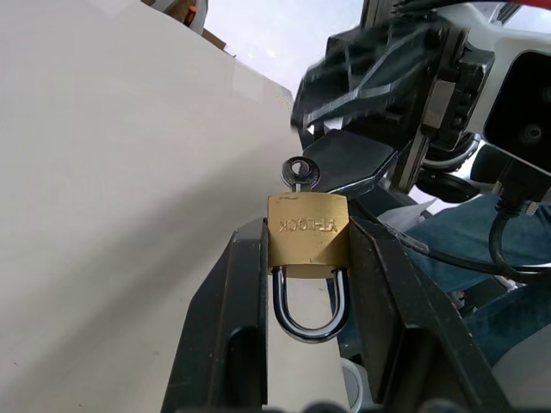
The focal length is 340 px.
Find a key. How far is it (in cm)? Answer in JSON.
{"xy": [300, 172], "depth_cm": 11.6}
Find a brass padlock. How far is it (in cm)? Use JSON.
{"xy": [307, 242], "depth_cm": 9.5}
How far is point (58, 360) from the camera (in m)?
0.172
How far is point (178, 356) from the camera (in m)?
0.062
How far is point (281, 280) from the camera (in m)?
0.095
